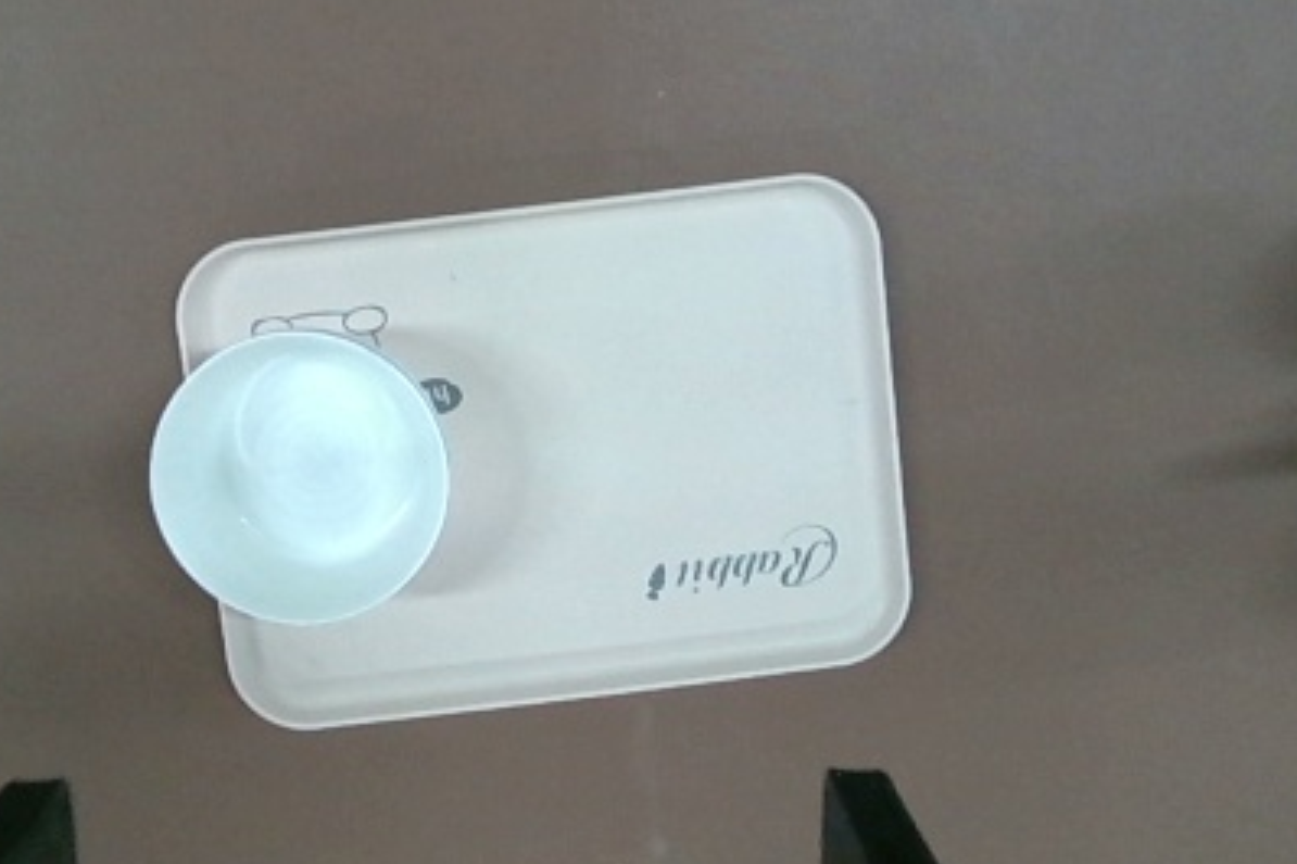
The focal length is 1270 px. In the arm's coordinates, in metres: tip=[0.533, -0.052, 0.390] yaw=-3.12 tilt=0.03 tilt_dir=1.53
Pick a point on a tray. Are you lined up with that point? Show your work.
Tray: pixel (659, 373)
Going straight down, the gripper lands at: (514, 355)
Gap right in the image ≈ 0.064 m
Gap up in the image ≈ -0.009 m
Image right, in the arm's axes = (cos(yaw), sin(yaw)) = (cos(-3.12), sin(-3.12)) = (-1.000, -0.022)
Image up, in the arm's axes = (-sin(yaw), cos(yaw)) = (0.022, -1.000)
Move = gap right * image right + gap up * image up = 0.064 * (-1.000, -0.022) + (-0.009) * (0.022, -1.000) = (-0.064, 0.008) m
Goal = tip + move = (0.533, -0.052) + (-0.064, 0.008) = (0.469, -0.044) m
Length of the move = sqrt((-0.064)^2 + 0.008^2) = 0.064 m
Lined up (within 0.02 m)? 0.064 >= 0.02, so no
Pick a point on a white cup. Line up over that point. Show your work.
White cup: pixel (298, 461)
Going straight down, the gripper lands at: (514, 355)
Gap right in the image ≈ -0.093 m
Gap up in the image ≈ -0.041 m
Image right, in the arm's axes = (cos(yaw), sin(yaw)) = (cos(-3.12), sin(-3.12)) = (-1.000, -0.022)
Image up, in the arm's axes = (-sin(yaw), cos(yaw)) = (0.022, -1.000)
Move = gap right * image right + gap up * image up = -0.093 * (-1.000, -0.022) + (-0.041) * (0.022, -1.000) = (0.092, 0.043) m
Goal = tip + move = (0.533, -0.052) + (0.092, 0.043) = (0.625, -0.009) m
Length of the move = sqrt(0.092^2 + 0.043^2) = 0.102 m
Lined up before moving (within 0.02 m)? 0.102 >= 0.02, so no
